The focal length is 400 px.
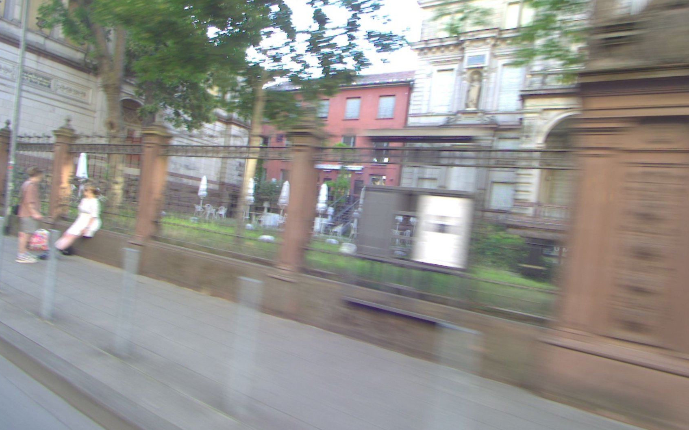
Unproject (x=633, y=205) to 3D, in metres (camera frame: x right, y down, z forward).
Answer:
(2.54, -0.08, 3.51)

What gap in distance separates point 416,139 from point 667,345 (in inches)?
114

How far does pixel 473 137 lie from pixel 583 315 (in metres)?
1.91

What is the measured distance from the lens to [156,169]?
23.8ft

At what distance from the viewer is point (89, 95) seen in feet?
79.7

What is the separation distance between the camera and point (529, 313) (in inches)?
154

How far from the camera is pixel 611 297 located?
11.5 feet

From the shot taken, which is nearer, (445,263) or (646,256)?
(646,256)

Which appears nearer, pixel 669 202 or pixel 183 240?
pixel 669 202

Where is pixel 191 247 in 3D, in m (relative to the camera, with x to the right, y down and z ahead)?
(-2.70, 0.55, 7.06)

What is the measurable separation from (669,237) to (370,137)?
3038 millimetres

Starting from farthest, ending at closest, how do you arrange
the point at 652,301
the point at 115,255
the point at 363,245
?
the point at 115,255 → the point at 363,245 → the point at 652,301

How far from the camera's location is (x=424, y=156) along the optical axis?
449cm

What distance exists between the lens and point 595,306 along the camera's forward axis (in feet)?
11.5

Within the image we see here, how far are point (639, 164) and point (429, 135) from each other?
188cm

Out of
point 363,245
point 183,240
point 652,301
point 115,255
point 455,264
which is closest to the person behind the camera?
point 652,301

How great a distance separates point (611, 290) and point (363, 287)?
2503mm

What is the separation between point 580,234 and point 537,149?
0.90 metres

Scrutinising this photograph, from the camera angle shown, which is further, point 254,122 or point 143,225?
point 254,122

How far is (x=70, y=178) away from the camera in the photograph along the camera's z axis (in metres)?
9.02

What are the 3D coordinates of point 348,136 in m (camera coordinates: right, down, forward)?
(0.05, -0.96, 5.16)

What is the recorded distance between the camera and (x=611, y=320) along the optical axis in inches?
138

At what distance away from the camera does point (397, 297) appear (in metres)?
4.56
